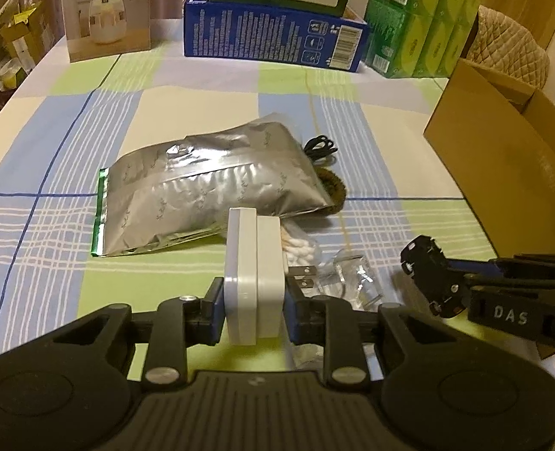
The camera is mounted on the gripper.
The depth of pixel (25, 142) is 26.7 cm.
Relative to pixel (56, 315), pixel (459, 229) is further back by 13.0 cm.
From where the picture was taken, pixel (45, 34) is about 67.2 cm away.
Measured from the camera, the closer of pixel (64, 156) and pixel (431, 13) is pixel (64, 156).
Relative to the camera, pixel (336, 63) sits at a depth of 45.7 cm.
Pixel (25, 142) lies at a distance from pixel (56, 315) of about 21.8 cm.
